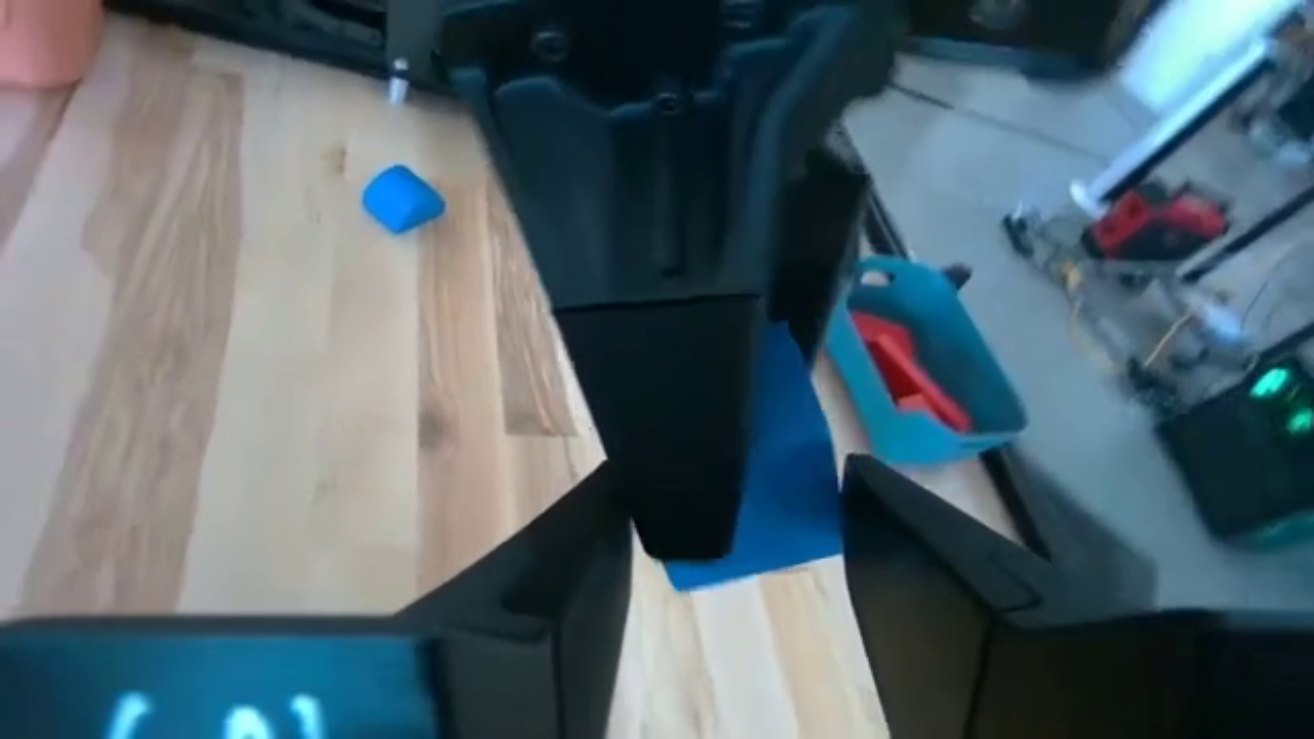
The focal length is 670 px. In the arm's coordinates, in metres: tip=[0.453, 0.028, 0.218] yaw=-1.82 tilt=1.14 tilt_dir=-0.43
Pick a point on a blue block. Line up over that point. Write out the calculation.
Blue block: at (797, 493)
Spot straight below the gripper: below the picture
Gap right in the picture: about 0.007 m
Gap up in the picture: about -0.006 m (measured parallel to the ground, though from here the point appears above the landing spot)
Picture right, in the arm's axes = (cos(yaw), sin(yaw)) = (cos(-1.82), sin(-1.82)) = (-0.247, -0.969)
Picture up, in the arm's axes = (-sin(yaw), cos(yaw)) = (0.969, -0.247)
Move = gap right * picture right + gap up * picture up = 0.007 * (-0.247, -0.969) + (-0.006) * (0.969, -0.247) = (-0.008, -0.005) m
Target = tip + move = (0.453, 0.028) + (-0.008, -0.005) = (0.445, 0.023) m
Length of the move = sqrt((-0.008)^2 + (-0.005)^2) = 0.009 m
Already lined up (within 0.02 m)? 0.009 < 0.02, so yes
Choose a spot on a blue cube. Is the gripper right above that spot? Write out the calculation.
Blue cube: at (403, 200)
Spot straight below the gripper: below the picture
Gap right in the picture: about -0.107 m
Gap up in the picture: about 0.283 m
Picture right, in the arm's axes = (cos(yaw), sin(yaw)) = (cos(-1.82), sin(-1.82)) = (-0.247, -0.969)
Picture up, in the arm's axes = (-sin(yaw), cos(yaw)) = (0.969, -0.247)
Move = gap right * picture right + gap up * picture up = -0.107 * (-0.247, -0.969) + 0.283 * (0.969, -0.247) = (0.301, 0.034) m
Target = tip + move = (0.453, 0.028) + (0.301, 0.034) = (0.754, 0.062) m
Length of the move = sqrt(0.301^2 + 0.034^2) = 0.303 m
Lined up (within 0.02 m)? 0.303 >= 0.02, so no
